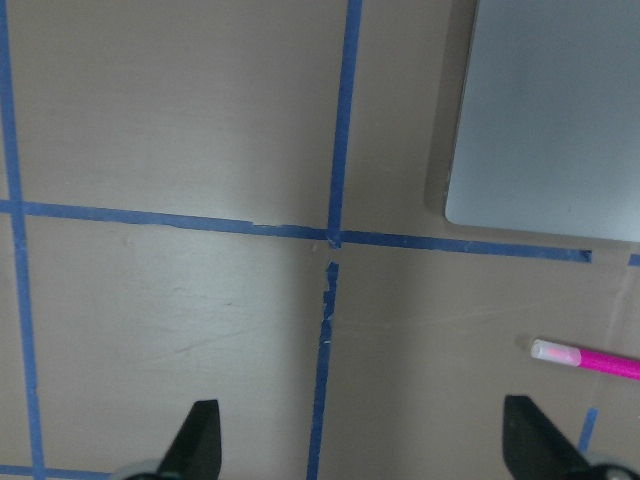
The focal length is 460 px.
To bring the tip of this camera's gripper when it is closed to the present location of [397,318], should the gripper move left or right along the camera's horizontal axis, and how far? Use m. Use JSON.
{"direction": "right", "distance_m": 0.051}

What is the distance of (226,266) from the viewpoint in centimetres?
37.9

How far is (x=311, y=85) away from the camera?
0.35m

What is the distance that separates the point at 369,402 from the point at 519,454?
293 millimetres

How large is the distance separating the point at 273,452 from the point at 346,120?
30.0 centimetres

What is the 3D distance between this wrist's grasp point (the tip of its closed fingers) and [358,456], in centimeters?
30.2

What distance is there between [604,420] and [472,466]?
5.06 inches

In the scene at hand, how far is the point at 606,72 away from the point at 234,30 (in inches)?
10.87

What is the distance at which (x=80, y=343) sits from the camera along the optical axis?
0.39 m

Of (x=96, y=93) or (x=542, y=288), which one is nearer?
(x=96, y=93)

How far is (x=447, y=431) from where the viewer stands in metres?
0.42

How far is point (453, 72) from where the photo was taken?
1.138ft

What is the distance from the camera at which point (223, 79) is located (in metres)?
0.34

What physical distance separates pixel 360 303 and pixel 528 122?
193 millimetres

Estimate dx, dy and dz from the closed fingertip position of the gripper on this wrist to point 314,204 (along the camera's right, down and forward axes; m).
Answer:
(-0.019, -0.087, 0.208)

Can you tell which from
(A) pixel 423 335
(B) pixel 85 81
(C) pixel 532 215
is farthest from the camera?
(A) pixel 423 335

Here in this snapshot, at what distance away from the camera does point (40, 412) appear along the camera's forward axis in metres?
0.41

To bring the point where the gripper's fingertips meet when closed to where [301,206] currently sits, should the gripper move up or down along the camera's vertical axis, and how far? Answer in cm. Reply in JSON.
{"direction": "up", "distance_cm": 8.6}

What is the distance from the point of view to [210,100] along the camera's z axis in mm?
346

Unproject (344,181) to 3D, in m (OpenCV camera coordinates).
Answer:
(0.017, -0.048, 0.365)

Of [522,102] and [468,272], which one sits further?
[468,272]

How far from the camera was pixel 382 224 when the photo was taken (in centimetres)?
37.4

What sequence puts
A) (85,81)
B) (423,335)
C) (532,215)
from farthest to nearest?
(423,335)
(532,215)
(85,81)

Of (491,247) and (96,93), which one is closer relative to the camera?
(96,93)

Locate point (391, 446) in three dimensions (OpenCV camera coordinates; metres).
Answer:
(0.063, 0.188, 0.426)

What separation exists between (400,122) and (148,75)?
190 mm

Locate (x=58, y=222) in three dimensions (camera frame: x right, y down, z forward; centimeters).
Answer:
(-20.8, -1.5, 36.6)
